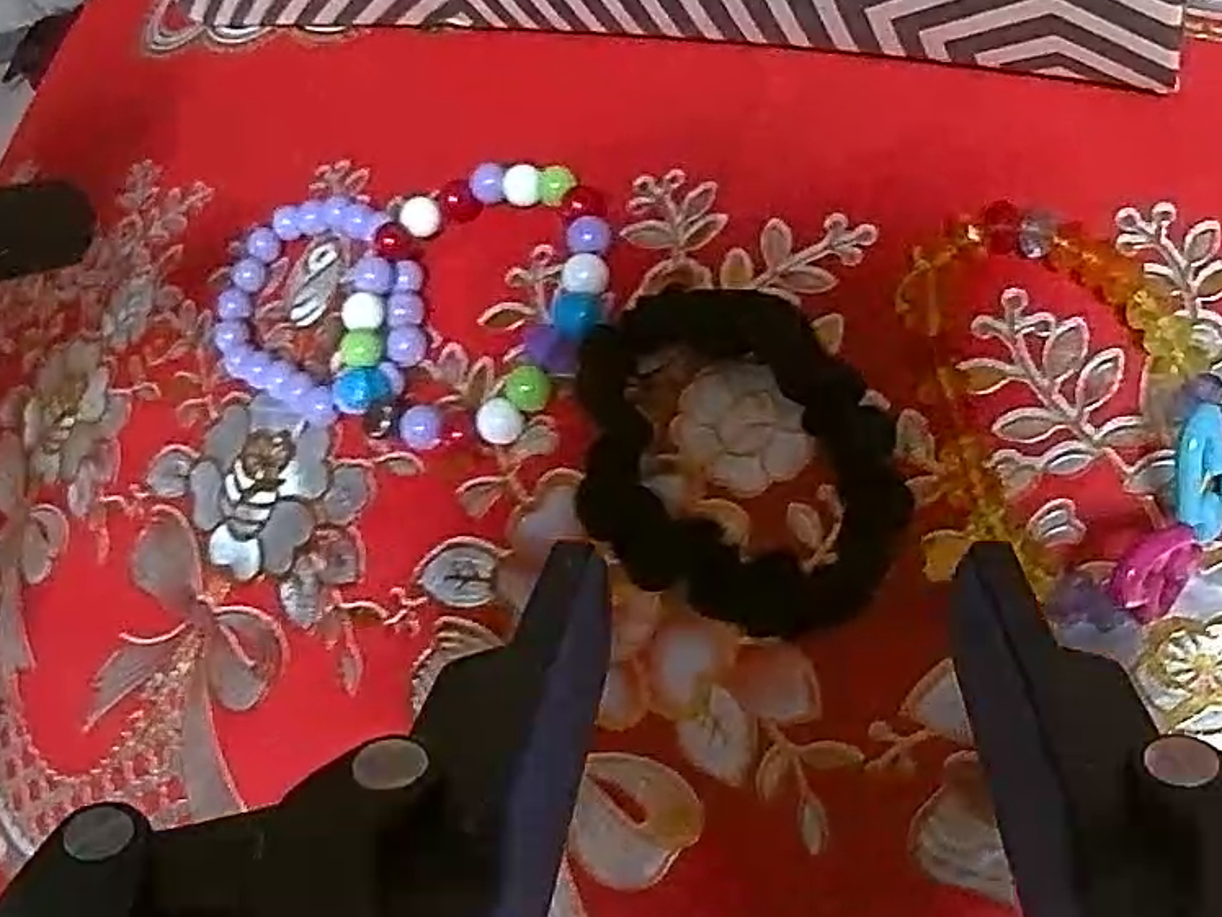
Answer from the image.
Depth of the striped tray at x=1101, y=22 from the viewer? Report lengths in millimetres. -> 174
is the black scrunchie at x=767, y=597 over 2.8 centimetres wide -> Yep
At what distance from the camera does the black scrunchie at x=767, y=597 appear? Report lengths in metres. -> 0.166
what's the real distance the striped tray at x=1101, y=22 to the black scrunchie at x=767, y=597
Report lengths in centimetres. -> 11.9
